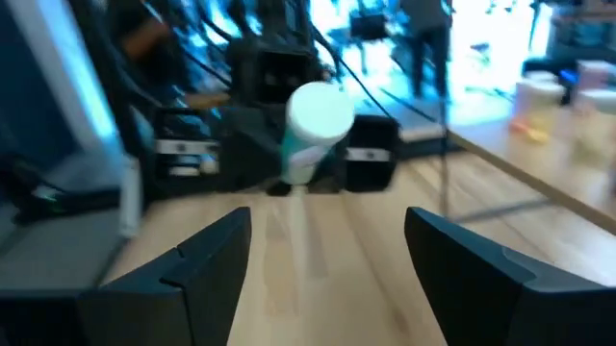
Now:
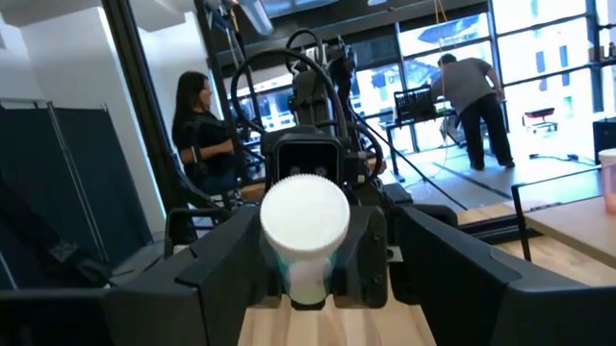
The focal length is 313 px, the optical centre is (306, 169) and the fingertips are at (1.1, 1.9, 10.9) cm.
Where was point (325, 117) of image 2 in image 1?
[286, 27]
